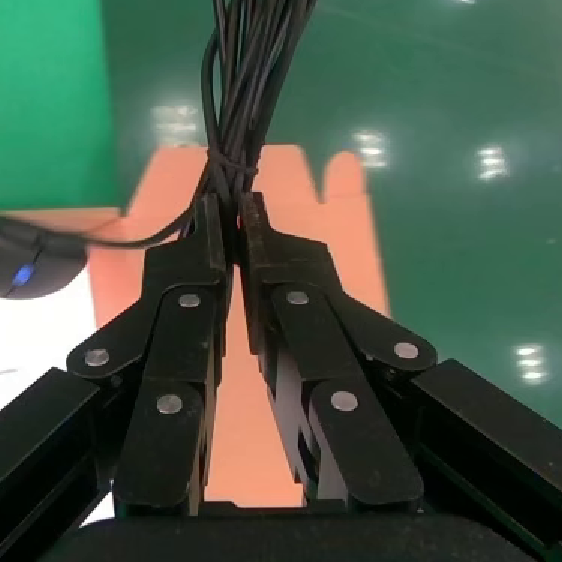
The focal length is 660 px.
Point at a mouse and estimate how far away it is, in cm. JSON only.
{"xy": [15, 261], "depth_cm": 37.1}
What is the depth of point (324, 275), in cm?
12.4
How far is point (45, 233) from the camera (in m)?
0.388
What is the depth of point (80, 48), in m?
0.489
